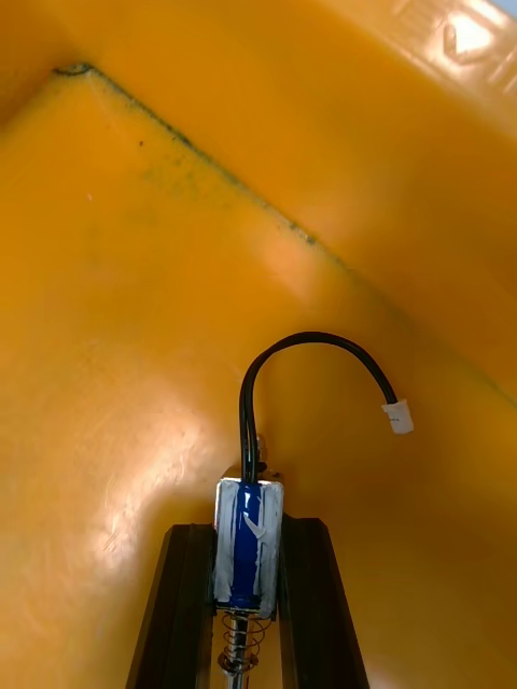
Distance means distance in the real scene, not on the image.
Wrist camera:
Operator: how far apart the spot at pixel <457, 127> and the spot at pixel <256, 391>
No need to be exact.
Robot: I get 3 in.
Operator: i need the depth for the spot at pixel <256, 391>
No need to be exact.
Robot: 5 in.
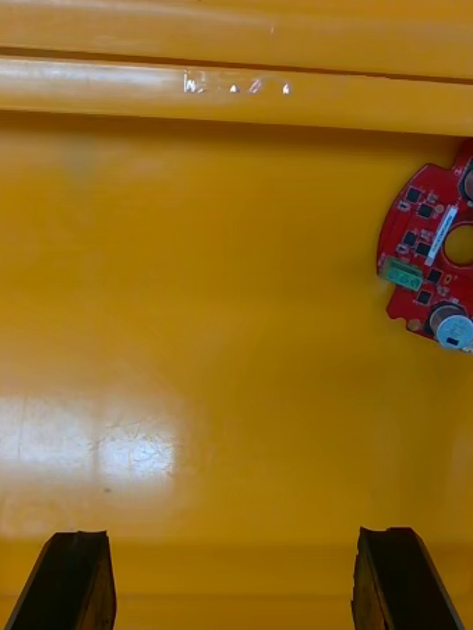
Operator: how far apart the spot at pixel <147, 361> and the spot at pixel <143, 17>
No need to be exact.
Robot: I get 6 in.
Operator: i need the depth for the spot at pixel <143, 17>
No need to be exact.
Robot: 6 in.
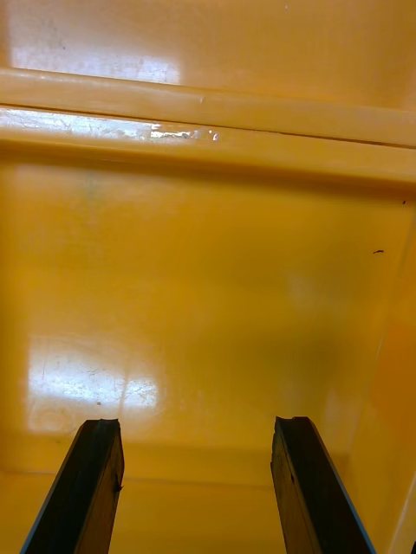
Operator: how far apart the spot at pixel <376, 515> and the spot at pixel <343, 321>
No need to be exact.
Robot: I get 6 in.
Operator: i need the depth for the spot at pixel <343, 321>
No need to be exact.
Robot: 10 in.
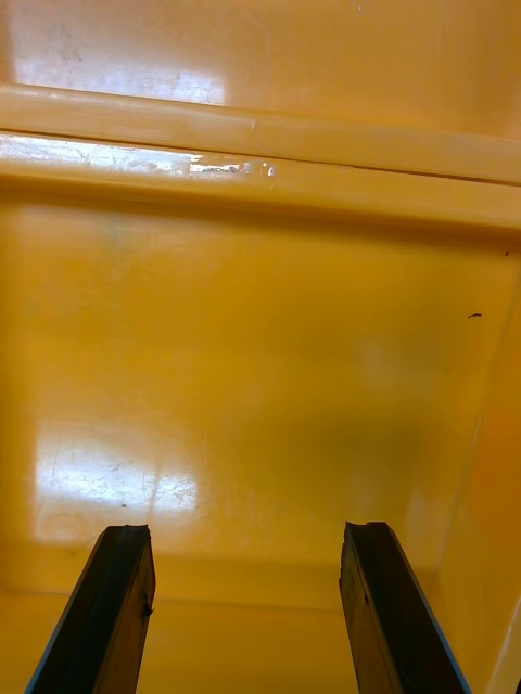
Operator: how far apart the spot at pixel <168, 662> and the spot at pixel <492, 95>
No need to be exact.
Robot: I get 15 in.
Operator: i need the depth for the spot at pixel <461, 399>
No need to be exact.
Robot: 10 in.
